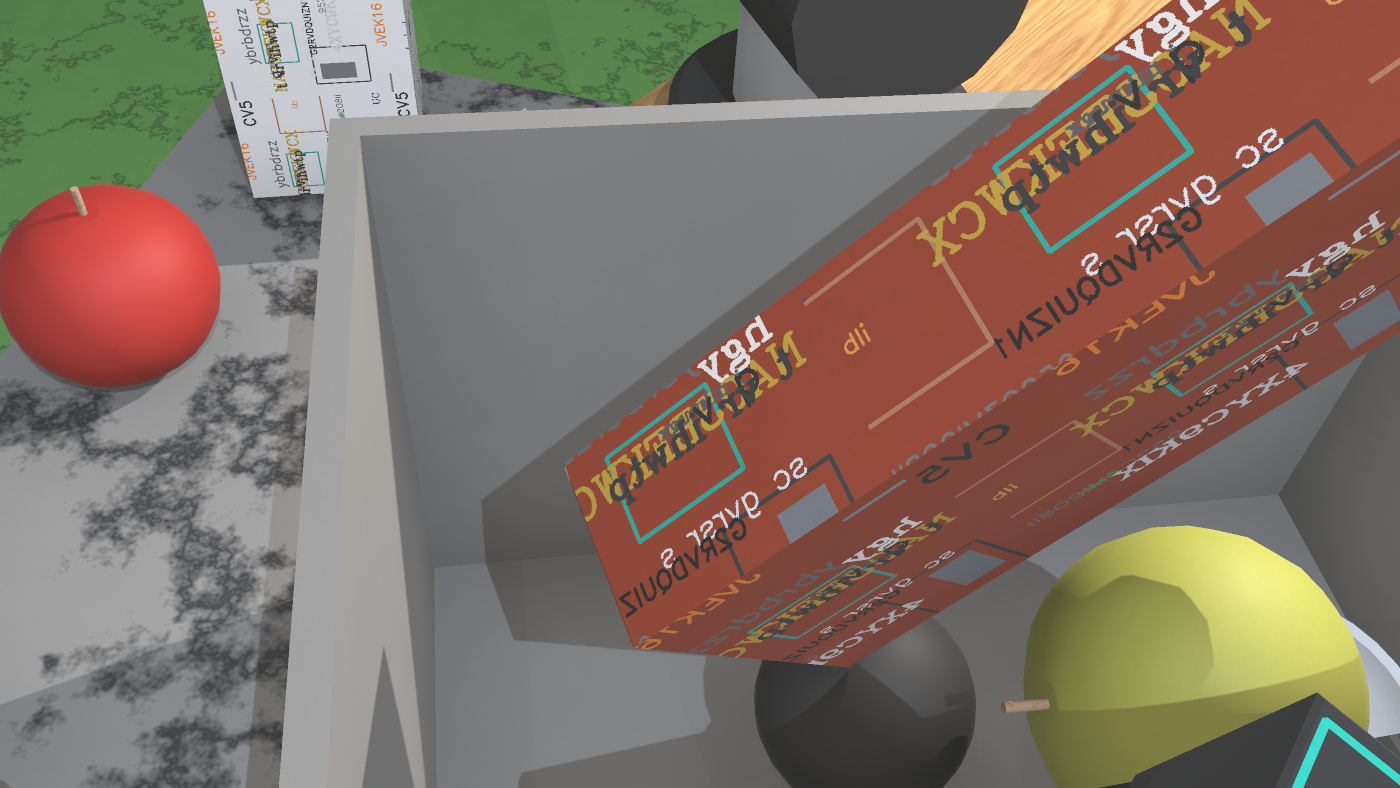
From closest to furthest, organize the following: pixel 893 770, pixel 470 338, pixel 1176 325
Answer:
pixel 1176 325 < pixel 893 770 < pixel 470 338

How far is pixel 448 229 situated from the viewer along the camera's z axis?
31.0 cm

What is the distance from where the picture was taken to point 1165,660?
26.2 cm

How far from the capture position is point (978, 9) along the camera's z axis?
1.515 ft

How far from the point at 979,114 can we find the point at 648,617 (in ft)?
0.478

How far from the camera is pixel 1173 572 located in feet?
0.894

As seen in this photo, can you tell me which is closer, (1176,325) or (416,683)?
(1176,325)

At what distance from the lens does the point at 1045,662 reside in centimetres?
28.7

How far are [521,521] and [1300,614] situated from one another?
222 mm

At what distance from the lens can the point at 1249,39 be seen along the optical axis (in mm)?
203

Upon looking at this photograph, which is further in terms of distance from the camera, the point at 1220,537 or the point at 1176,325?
the point at 1220,537

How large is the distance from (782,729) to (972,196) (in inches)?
6.00

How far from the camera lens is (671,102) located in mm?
533

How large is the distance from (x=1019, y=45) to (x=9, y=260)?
17.86 inches

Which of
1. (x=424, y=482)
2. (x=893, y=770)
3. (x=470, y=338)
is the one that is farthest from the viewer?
(x=424, y=482)

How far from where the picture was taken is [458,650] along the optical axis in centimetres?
39.1

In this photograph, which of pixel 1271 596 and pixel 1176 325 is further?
pixel 1271 596

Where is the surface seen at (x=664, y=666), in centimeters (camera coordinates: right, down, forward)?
(-1.1, 8.2, 39.1)

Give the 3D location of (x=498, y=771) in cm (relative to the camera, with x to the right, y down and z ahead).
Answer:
(-5.7, 10.6, 36.6)

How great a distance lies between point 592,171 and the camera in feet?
0.994

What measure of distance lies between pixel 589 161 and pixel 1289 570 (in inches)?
7.00

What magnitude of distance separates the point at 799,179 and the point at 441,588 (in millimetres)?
179

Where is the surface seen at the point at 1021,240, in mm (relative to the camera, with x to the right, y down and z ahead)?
(54, -26, 218)
